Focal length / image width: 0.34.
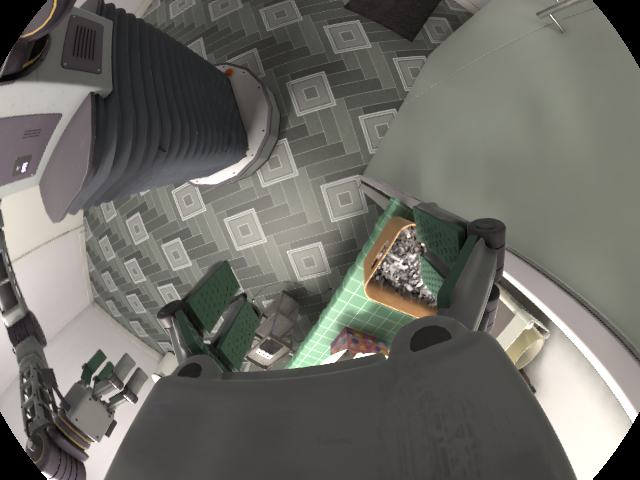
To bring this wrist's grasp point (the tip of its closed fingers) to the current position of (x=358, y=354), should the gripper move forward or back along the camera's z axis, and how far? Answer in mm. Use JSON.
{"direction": "forward", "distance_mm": 282}

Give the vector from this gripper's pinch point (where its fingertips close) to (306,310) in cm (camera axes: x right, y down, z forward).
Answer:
(-9.4, 44.8, 126.9)

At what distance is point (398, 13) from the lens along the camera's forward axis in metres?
0.710

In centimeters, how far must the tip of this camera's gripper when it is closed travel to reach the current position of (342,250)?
111.7

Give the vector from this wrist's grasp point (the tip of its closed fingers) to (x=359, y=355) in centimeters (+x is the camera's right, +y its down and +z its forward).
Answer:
(7.9, 22.4, 28.3)

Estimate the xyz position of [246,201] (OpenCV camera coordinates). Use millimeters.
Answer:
(-407, -213, 1154)

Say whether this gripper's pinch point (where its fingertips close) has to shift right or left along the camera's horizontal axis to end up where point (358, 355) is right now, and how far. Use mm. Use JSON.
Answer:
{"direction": "right", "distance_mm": 77}

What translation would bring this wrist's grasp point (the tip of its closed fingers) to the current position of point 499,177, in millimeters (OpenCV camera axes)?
(205, -92, 59)

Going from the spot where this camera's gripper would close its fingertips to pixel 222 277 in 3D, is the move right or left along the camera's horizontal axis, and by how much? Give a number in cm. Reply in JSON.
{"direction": "left", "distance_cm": 6.0}

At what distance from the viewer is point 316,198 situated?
44.85 inches

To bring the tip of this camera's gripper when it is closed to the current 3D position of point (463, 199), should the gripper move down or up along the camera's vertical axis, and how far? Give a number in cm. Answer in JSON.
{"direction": "up", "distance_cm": 7.3}

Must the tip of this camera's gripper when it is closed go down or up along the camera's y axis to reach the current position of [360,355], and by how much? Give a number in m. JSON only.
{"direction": "down", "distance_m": 0.224}

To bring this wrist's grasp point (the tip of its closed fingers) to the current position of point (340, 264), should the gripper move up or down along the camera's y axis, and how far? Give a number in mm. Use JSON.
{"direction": "down", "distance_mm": 124}

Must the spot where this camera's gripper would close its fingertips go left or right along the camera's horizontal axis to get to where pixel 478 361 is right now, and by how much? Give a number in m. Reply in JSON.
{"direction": "right", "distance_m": 0.020}

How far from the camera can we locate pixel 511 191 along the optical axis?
0.164 metres

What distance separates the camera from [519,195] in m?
0.152

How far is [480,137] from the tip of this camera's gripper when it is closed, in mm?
315
